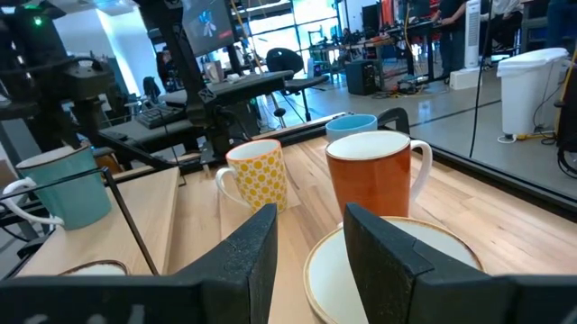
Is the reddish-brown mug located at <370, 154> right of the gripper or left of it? Right
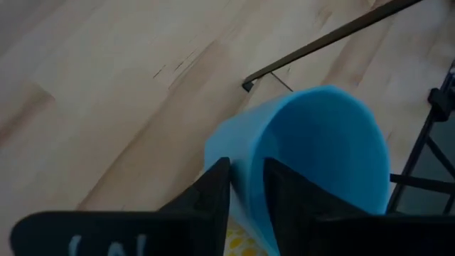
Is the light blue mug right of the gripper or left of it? Right
